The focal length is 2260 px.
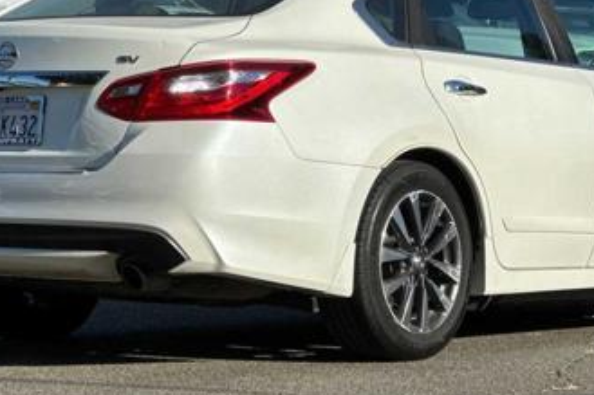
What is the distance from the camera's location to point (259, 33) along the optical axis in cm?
802

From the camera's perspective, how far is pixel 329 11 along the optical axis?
328 inches

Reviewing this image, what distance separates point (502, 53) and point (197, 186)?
1836mm

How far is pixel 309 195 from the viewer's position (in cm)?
794

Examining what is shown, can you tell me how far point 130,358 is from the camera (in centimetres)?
877

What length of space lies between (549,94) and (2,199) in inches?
92.5

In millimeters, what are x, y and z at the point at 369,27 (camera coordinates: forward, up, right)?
(8443, 637, 271)

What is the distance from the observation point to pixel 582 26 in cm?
941

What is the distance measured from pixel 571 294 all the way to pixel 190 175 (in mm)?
2151

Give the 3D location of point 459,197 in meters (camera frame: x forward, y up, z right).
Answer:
(8.61, 0.00, 0.62)

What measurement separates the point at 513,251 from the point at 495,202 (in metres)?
0.24

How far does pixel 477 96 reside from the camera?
863 cm

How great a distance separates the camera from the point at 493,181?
867 cm

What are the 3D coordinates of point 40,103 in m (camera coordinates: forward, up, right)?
(7.98, 0.33, -0.90)

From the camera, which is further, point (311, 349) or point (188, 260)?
point (311, 349)

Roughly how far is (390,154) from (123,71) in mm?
1066

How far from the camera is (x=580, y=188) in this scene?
9.09 m

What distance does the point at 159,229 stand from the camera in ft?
25.2

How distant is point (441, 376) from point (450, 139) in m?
0.92

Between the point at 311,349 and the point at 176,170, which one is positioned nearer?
the point at 176,170
